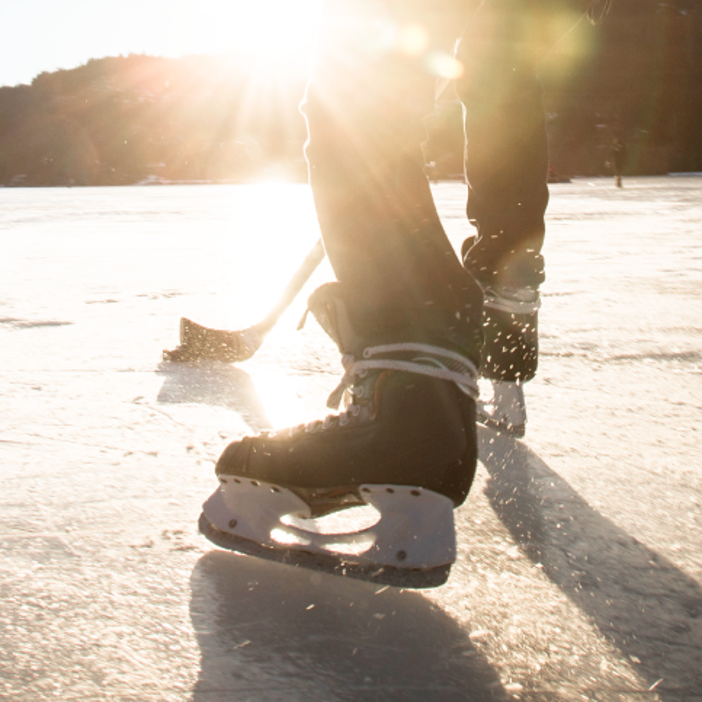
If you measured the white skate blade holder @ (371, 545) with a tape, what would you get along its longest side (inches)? That's around 11 in.
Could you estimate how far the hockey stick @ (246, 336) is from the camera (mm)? Maybe 2606 mm.
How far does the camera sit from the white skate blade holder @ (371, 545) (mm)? It's about 1415 mm away.
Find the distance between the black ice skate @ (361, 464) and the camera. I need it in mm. I'd say 1425 mm.
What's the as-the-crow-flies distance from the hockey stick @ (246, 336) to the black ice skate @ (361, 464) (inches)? roughly 48 in
